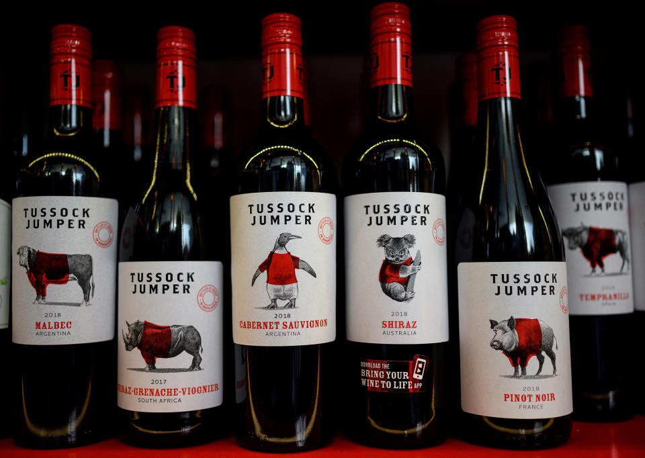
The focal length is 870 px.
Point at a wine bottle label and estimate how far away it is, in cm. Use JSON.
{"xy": [514, 338], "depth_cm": 59.4}
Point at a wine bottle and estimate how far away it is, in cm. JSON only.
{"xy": [284, 261], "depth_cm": 59.2}
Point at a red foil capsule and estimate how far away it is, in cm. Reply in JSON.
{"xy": [498, 58], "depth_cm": 62.7}
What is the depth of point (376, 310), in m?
0.600
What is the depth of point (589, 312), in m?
0.661
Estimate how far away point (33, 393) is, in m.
0.618
